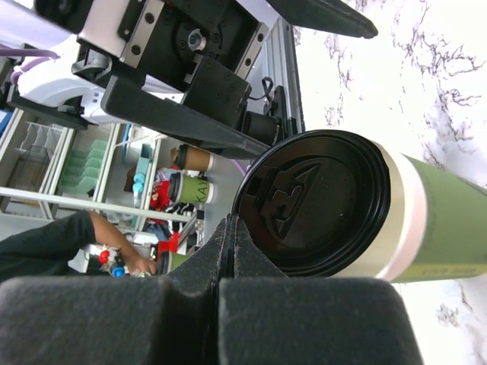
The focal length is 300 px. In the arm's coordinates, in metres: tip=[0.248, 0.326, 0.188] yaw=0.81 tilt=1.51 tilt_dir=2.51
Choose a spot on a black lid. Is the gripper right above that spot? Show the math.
Black lid: at (312, 201)
Spot straight below the gripper: (338, 241)
Error right in the picture ≈ 0.007 m (measured in the arm's xy plane; from this camera angle, the point appears left of the landing spot)
Error up in the picture ≈ 0.019 m
Picture right, in the arm's axes = (cos(yaw), sin(yaw)) = (cos(0.81), sin(0.81)) = (0.689, 0.724)
Picture up, in the arm's axes = (-sin(yaw), cos(yaw)) = (-0.724, 0.689)
Move = error right × picture right + error up × picture up = 0.007 × (0.689, 0.724) + 0.019 × (-0.724, 0.689) = (-0.009, 0.018) m
New position = tip + move = (0.248, 0.326) + (-0.009, 0.018) = (0.239, 0.344) m
Distance to move = √((-0.009)² + 0.018²) = 0.02012 m
Lined up (within 0.02 m)? 0.02012 ≥ 0.02, so no
